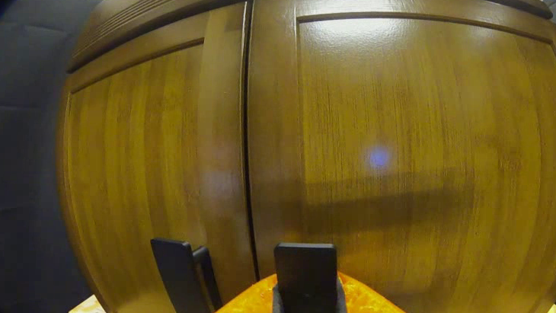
Taking depth into account, pixel (199, 145) and pixel (384, 236) are 13.4 cm apart.
Seen from the camera, pixel (137, 252) lies at a depth of 18.2 cm.
Going straight from pixel (209, 284) to pixel (170, 266) covers 3.2 cm.
The actual distance between pixel (343, 291) and pixel (499, 212) is close to 11.5 cm.
Pixel (384, 236) has a depth from the camera of 12.7 cm.
Pixel (343, 291) has a depth from the camera of 10.3 cm.
The photo places pixel (209, 284) at a depth of 14.6 cm.
The distance between the lens and pixel (499, 212) is 10.4 cm.
